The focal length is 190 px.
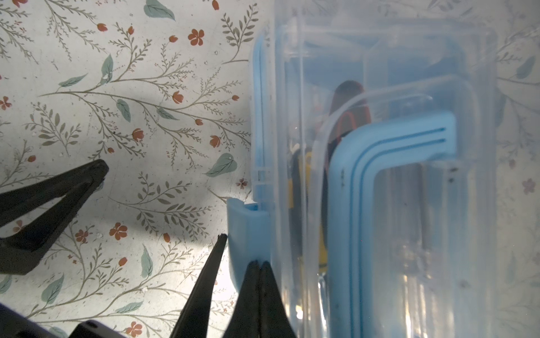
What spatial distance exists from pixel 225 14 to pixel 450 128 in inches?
8.22

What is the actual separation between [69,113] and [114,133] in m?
0.047

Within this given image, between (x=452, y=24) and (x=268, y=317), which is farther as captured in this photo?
(x=452, y=24)

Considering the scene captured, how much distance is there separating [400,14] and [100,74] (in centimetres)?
31.9

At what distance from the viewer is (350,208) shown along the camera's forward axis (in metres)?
0.078

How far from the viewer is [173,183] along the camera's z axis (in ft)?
0.638

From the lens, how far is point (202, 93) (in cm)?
19.4

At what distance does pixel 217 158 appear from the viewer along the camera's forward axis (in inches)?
7.72

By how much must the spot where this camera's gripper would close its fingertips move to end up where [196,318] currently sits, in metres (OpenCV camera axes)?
(-0.031, 0.022, 0.001)

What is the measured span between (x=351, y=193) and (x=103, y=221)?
0.755 ft

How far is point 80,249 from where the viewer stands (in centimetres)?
19.1

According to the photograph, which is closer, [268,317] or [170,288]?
[268,317]

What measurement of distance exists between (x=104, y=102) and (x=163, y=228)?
13.2 cm

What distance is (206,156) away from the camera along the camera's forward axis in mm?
196

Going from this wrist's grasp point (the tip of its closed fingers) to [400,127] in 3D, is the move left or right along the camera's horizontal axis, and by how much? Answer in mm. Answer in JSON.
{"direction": "right", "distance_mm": 58}

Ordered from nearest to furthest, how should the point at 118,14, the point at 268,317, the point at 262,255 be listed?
the point at 268,317 < the point at 262,255 < the point at 118,14

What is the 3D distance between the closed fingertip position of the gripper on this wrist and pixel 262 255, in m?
0.008

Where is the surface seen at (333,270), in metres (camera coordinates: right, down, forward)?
(0.031, 0.042, 0.079)

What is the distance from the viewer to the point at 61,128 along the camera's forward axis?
0.188 meters

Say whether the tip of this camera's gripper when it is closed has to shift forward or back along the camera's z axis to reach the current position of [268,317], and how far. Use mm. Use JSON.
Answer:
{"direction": "back", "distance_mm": 34}

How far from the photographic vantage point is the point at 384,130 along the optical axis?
7.7 cm

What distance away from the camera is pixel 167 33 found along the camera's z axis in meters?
0.192

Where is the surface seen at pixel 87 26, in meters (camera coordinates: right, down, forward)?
(-0.172, -0.129, 0.188)

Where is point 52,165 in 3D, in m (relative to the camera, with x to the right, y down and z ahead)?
(-0.206, 0.001, 0.188)

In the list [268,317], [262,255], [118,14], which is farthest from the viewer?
[118,14]

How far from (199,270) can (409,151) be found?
0.668ft
